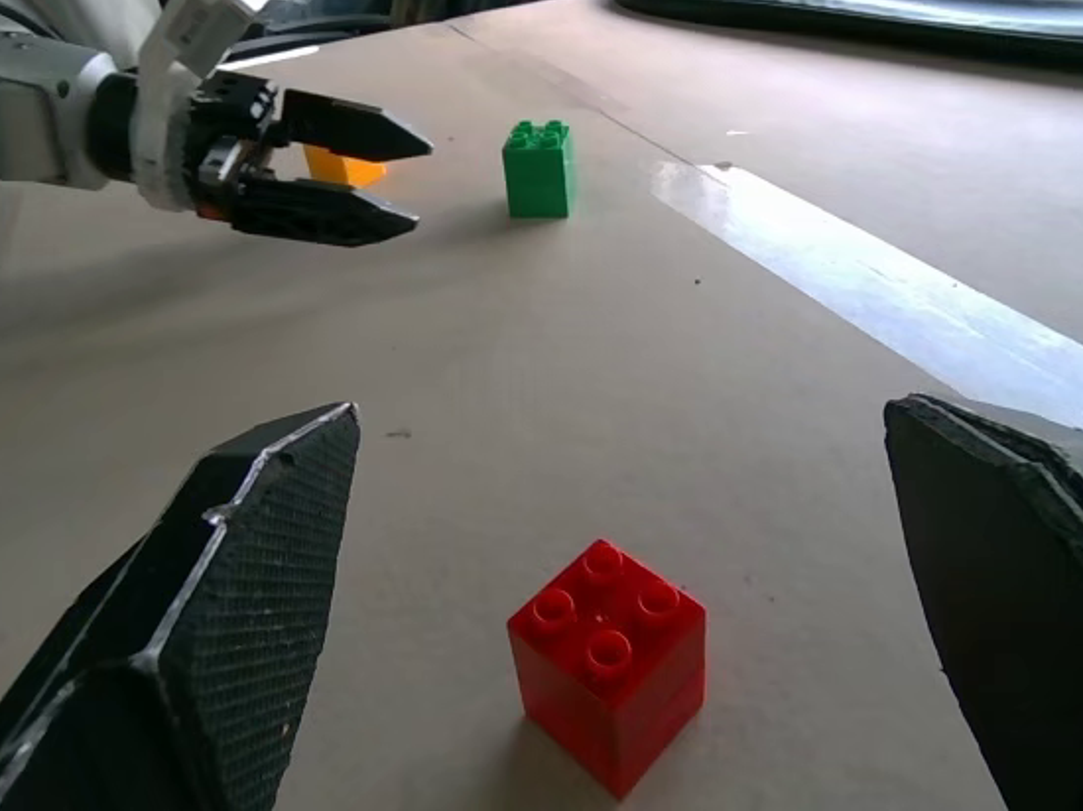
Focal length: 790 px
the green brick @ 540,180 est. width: 3.3 cm
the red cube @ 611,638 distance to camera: 15.8 cm
